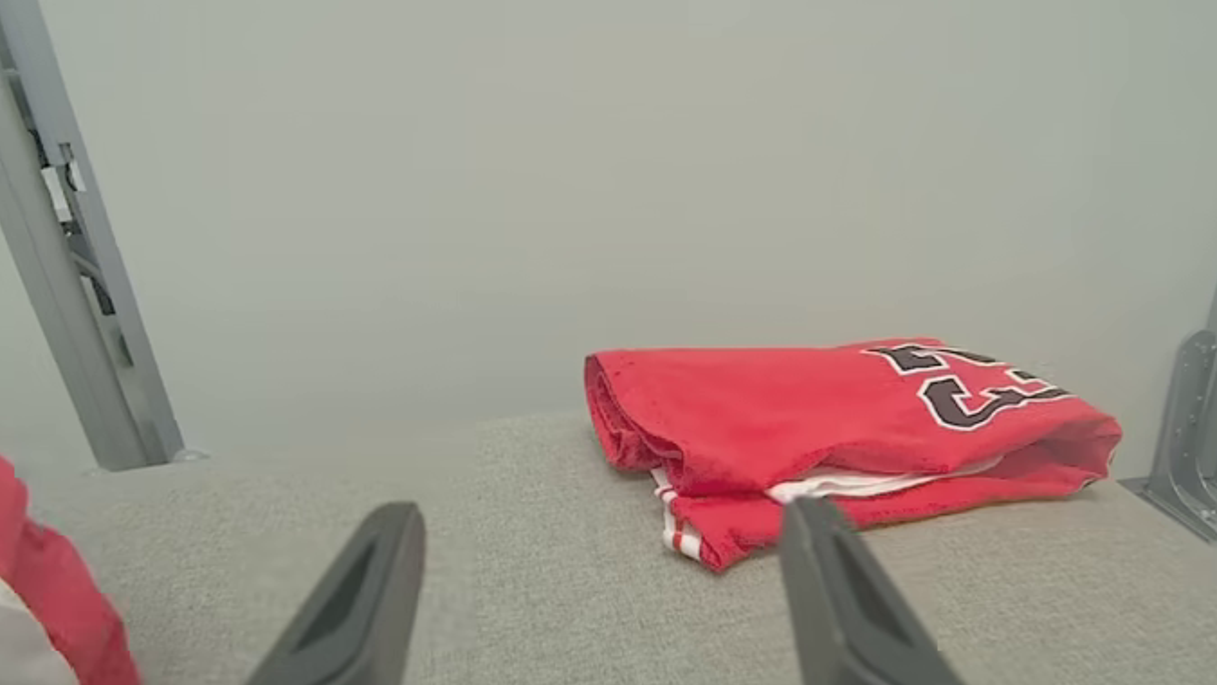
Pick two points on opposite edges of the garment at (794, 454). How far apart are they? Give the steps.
Physical span: about 21.8 cm
Endpoints: (611, 461), (1117, 442)
Apparent span = sqrt((1117 - 611)^2 + (461 - 442)^2) = 506 px
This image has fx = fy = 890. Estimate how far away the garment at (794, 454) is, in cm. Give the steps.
Distance = focal length * physical span / apparent span = 890 * 21.8 / 506 = 38.3 cm
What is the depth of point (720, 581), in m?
0.33
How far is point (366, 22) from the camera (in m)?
0.63
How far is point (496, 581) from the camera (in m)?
0.34
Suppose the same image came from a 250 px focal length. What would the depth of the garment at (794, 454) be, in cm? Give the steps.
Distance = focal length * physical span / apparent span = 250 * 21.8 / 506 = 10.8 cm
